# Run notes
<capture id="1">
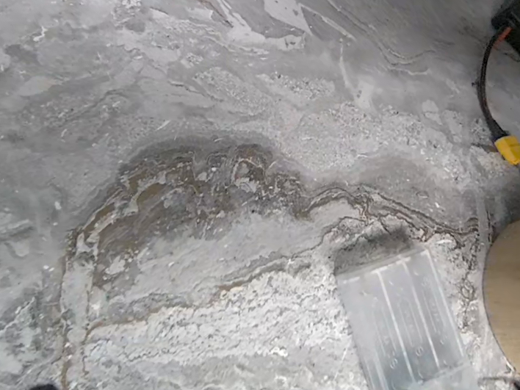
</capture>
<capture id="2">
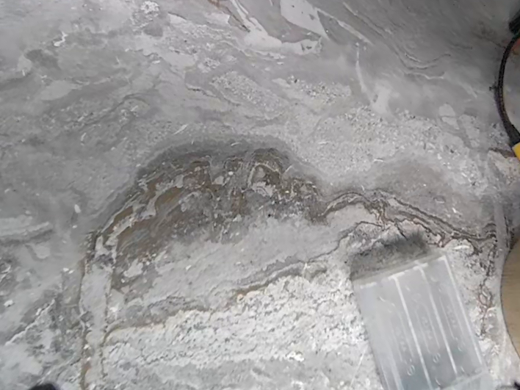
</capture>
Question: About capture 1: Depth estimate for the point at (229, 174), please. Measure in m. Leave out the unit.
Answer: 0.259

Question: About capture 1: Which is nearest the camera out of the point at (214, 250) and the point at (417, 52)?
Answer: point at (214, 250)

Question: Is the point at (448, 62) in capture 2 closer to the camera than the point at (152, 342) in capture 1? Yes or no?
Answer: no

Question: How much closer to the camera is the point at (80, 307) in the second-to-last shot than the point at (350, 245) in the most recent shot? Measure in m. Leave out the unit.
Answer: 0.036

